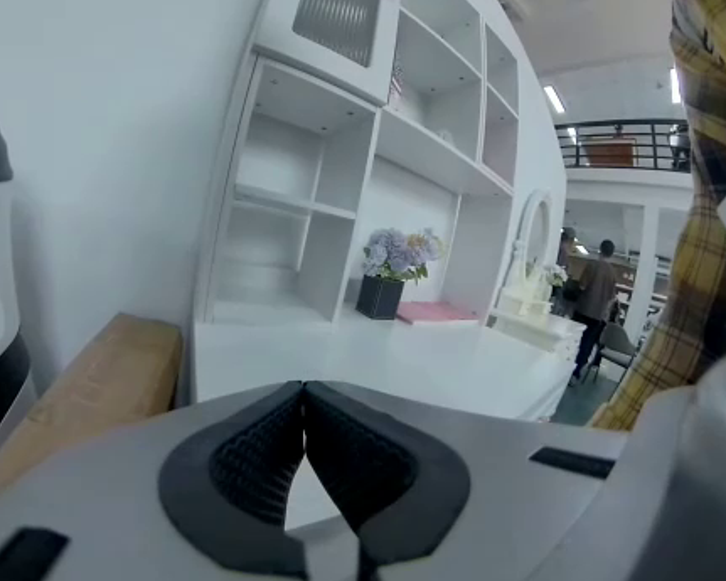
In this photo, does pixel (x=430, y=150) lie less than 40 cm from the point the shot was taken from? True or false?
false
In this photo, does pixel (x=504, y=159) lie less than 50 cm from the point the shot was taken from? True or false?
false
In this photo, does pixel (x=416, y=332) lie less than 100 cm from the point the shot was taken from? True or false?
true
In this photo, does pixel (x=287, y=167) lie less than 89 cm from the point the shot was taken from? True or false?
true
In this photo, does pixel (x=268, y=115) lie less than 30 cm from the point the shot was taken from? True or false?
false
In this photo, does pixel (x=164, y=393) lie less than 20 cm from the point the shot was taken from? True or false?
false
